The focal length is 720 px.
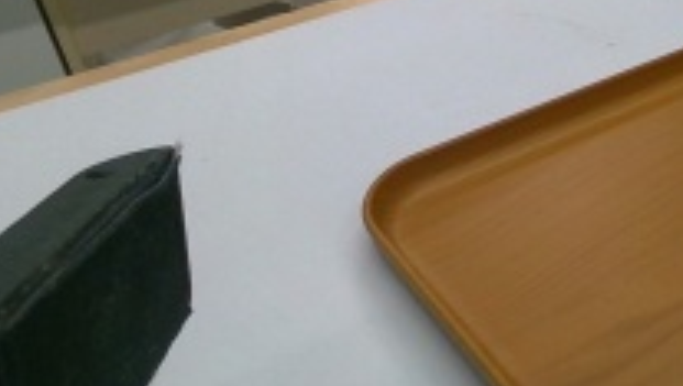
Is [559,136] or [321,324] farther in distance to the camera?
[559,136]

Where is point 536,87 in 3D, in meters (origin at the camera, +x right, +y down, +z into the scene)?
(0.091, -0.049, 0.324)

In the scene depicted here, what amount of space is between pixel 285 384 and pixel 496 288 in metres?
0.067

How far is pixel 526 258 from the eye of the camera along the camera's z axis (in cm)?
22.5

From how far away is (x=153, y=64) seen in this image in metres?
0.508

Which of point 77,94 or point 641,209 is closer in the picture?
point 641,209

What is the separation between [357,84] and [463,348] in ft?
0.659

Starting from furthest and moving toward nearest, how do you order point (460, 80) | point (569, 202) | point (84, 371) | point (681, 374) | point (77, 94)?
1. point (77, 94)
2. point (460, 80)
3. point (569, 202)
4. point (681, 374)
5. point (84, 371)

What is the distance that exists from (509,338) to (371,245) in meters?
0.067

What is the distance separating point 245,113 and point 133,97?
0.084 meters

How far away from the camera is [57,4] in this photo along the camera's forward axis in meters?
1.346

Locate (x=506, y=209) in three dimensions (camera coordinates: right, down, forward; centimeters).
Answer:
(5.8, 0.6, 24.8)

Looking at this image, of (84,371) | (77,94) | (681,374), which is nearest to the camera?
(84,371)

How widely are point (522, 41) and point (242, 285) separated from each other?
8.33 inches

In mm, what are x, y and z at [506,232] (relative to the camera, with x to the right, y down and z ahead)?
(56, 13, 238)

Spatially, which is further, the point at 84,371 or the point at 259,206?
the point at 259,206

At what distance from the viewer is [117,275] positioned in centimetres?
8.2

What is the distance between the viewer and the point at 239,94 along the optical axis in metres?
0.386

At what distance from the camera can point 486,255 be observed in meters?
0.230

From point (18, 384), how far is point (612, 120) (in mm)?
259

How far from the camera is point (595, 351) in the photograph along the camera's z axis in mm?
188

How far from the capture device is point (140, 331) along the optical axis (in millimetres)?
88

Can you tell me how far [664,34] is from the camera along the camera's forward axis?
346mm
